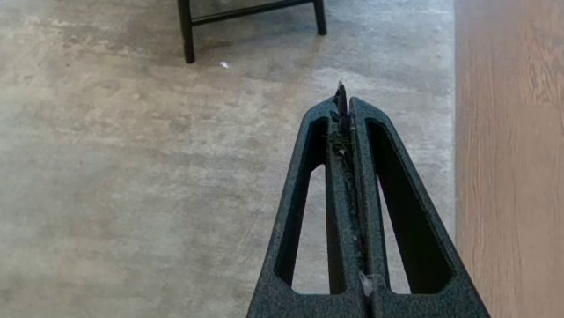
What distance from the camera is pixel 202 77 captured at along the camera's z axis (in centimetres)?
161.7

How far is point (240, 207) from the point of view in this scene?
134.8cm

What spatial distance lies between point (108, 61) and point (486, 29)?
1122 mm

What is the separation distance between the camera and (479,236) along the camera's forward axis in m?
1.274

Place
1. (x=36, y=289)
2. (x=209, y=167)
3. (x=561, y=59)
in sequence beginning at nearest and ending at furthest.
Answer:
1. (x=36, y=289)
2. (x=209, y=167)
3. (x=561, y=59)

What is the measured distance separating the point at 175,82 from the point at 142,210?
421 millimetres

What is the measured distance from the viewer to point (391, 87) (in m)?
1.562

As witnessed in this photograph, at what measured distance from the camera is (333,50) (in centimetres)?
166.1

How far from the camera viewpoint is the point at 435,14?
68.66 inches

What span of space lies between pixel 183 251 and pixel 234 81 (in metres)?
0.535

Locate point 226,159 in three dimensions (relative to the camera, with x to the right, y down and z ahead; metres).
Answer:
(-0.137, 0.003, 1.434)

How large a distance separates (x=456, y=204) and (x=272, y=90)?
580 millimetres

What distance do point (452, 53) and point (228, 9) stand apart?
701 millimetres

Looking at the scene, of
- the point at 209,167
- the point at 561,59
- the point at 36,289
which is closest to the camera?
the point at 36,289

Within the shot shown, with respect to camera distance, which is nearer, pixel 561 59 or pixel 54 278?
pixel 54 278

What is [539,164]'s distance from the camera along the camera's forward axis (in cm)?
138.6

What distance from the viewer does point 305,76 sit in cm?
160.0

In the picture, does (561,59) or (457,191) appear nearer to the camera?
(457,191)

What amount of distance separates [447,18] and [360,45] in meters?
0.298

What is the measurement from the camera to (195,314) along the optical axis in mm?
1195

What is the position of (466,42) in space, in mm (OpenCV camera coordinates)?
(543, -340, 1661)

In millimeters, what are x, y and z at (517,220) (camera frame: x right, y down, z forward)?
(540, 142, 1295)

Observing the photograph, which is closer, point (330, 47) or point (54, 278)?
point (54, 278)
